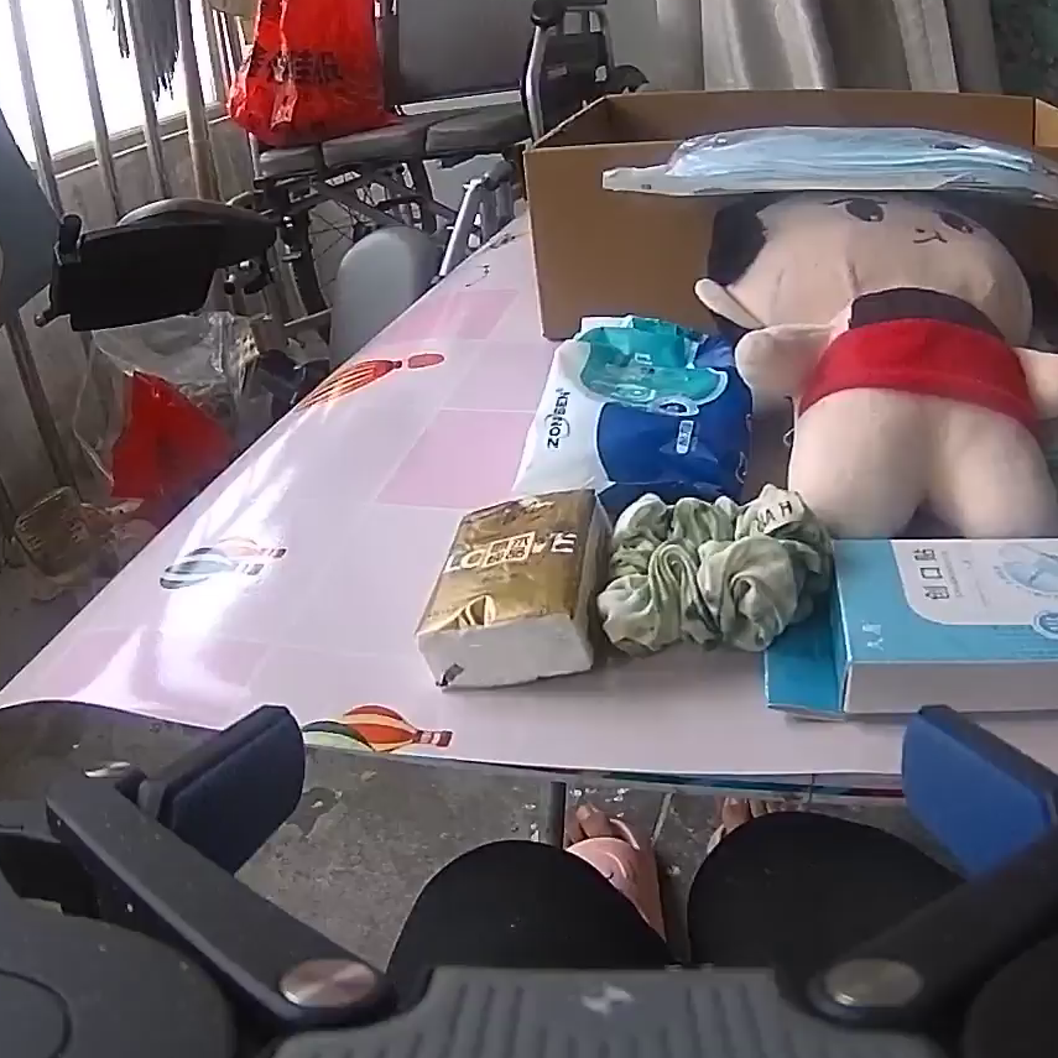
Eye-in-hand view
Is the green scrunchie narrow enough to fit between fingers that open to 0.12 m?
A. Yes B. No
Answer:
A
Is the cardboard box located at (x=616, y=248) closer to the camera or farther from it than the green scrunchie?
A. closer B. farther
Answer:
B
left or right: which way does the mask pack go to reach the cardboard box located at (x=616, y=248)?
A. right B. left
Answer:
B
